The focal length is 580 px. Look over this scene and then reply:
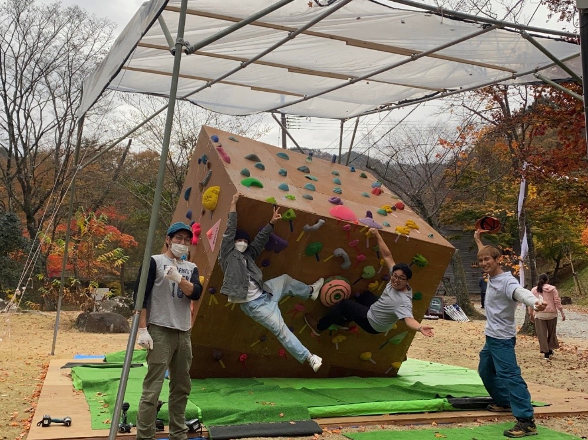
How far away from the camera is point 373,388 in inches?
252

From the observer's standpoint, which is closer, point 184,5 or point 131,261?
point 184,5

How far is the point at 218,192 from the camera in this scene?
6.16 m

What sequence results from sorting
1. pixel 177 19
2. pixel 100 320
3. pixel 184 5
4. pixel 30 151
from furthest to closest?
pixel 30 151, pixel 100 320, pixel 177 19, pixel 184 5

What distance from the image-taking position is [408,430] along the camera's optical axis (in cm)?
501

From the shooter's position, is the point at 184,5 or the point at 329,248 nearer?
the point at 184,5

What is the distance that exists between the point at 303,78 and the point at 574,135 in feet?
14.2

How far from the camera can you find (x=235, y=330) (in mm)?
6262

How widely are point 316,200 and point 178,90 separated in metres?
3.56

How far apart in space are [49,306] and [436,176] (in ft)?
47.7

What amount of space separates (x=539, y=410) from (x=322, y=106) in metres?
5.63

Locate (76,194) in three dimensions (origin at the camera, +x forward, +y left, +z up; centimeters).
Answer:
(2372, 886, 103)

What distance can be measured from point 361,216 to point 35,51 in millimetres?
18697

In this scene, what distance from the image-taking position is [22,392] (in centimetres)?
653

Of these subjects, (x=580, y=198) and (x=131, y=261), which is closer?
(x=580, y=198)

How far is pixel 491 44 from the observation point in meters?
6.53

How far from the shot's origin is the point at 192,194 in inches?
274

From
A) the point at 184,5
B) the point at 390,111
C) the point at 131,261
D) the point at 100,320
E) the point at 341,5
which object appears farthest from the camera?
the point at 131,261

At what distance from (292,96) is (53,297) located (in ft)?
40.8

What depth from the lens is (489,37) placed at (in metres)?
6.35

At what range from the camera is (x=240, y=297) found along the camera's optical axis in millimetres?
5629

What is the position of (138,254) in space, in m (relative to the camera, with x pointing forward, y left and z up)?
(26.75, 7.17, -1.57)

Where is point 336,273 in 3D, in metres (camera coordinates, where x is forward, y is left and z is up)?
(6.51, -0.48, -0.59)
